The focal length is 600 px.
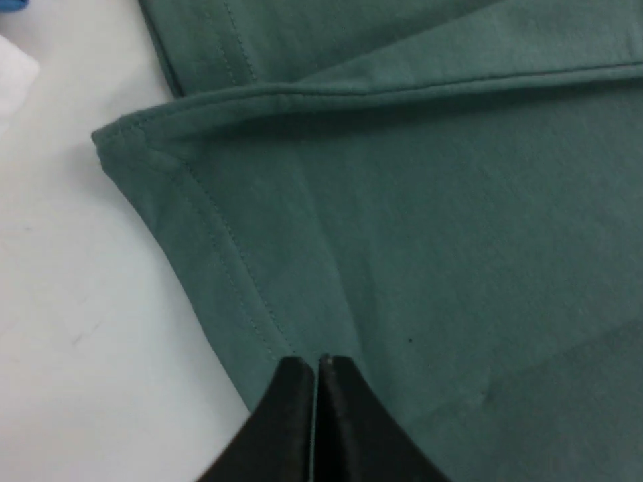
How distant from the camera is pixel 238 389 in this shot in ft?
0.597

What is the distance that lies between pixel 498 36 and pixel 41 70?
13.5cm

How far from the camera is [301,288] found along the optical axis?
0.181 metres

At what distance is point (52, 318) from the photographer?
18.8 cm

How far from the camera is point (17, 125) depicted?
0.184 m

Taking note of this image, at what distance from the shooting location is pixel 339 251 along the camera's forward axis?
183 millimetres

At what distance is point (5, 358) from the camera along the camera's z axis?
19.1 centimetres

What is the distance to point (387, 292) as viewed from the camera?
0.184 meters

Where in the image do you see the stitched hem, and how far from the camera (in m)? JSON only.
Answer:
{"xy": [218, 268], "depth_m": 0.180}

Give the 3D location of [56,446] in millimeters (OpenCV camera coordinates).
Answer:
(-85, 66, 191)

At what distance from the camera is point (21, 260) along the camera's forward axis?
18.7 centimetres

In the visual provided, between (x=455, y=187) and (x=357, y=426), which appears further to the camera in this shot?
(x=455, y=187)

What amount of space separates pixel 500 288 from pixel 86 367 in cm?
13.0

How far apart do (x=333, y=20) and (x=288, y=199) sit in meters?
0.052

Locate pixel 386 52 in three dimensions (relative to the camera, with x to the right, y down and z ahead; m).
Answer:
(0.018, -0.053, 0.172)

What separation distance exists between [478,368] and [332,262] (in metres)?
0.055

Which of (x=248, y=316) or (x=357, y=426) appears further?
(x=248, y=316)
